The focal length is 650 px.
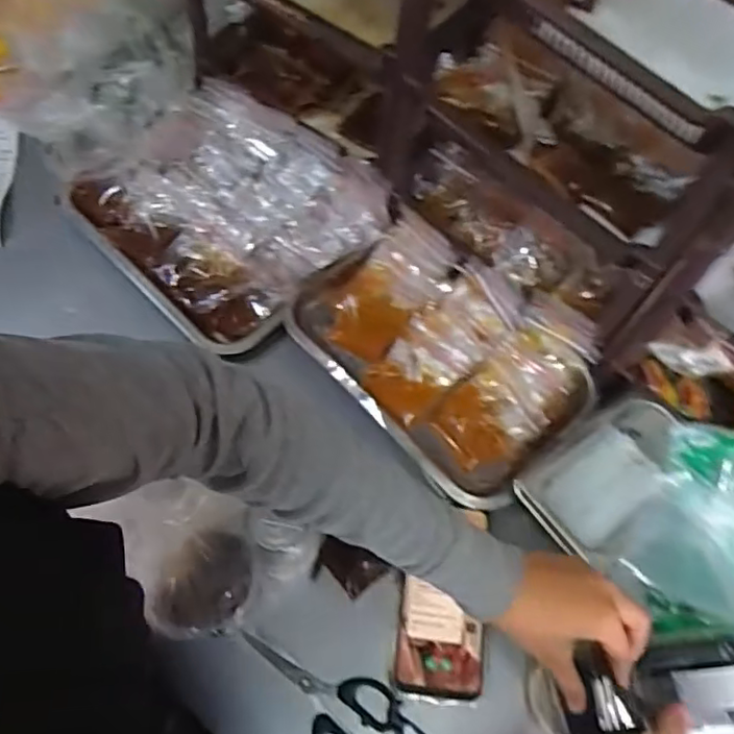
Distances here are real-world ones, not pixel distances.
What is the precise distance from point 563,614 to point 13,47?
75.3 centimetres

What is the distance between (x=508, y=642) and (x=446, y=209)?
445 millimetres

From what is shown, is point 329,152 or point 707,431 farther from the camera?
point 329,152

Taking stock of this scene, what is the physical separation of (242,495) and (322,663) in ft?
0.65

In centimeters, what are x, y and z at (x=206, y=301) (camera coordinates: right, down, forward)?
(-16.4, -6.7, 66.8)

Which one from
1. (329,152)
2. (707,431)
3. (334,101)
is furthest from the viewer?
(334,101)

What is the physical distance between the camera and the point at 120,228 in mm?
691

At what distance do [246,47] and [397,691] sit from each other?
2.354 feet

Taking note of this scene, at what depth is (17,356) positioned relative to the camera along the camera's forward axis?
0.30 m

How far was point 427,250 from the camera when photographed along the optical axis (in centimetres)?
69.2

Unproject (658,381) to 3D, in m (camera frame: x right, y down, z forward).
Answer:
(0.304, 0.015, 0.679)

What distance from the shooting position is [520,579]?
0.44m

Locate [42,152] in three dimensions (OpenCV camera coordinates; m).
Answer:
(-0.352, -0.233, 0.706)

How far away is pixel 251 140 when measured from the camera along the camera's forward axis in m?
0.73

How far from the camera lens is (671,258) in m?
0.49

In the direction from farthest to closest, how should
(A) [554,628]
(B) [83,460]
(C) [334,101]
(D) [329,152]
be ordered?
(C) [334,101], (D) [329,152], (A) [554,628], (B) [83,460]

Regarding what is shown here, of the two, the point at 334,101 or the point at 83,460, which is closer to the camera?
the point at 83,460

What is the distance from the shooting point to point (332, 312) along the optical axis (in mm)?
676

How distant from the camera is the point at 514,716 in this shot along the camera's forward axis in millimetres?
544

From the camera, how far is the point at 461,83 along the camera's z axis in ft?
1.92

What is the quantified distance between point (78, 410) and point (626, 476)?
512 mm

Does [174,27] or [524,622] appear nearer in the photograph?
[524,622]

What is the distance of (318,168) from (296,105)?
0.12 m
